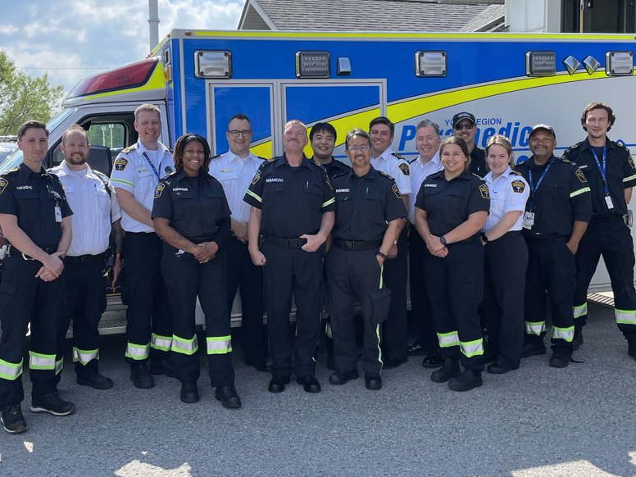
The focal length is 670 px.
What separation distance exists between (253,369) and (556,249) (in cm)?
238

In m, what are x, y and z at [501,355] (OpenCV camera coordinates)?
(1.32, 0.84, 5.06)

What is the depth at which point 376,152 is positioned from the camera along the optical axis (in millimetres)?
4955

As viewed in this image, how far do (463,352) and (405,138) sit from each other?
1.71 meters

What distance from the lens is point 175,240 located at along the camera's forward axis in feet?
13.7

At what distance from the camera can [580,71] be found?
5.86m

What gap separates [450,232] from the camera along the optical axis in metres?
4.57

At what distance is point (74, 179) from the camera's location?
414 centimetres

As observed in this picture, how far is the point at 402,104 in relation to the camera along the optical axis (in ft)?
17.5

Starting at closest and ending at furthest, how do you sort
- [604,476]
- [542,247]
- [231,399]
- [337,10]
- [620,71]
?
[604,476]
[231,399]
[542,247]
[620,71]
[337,10]

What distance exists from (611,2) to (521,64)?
5.43 m

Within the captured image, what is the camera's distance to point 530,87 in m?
5.70

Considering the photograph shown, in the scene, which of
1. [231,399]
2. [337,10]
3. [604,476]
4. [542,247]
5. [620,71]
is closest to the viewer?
[604,476]

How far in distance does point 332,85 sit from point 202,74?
3.35 feet

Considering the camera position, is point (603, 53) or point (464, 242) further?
point (603, 53)

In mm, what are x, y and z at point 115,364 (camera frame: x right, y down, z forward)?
(-1547, 962, 5058)

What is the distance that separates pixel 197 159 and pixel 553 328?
2.95 metres

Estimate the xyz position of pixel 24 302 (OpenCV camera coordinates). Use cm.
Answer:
(-174, 38, 385)

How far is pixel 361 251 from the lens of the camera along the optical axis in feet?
14.7

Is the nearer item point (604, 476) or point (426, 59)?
point (604, 476)

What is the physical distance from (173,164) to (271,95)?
95 cm

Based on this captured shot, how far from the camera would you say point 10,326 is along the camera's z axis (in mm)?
3845

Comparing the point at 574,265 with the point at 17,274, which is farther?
the point at 574,265
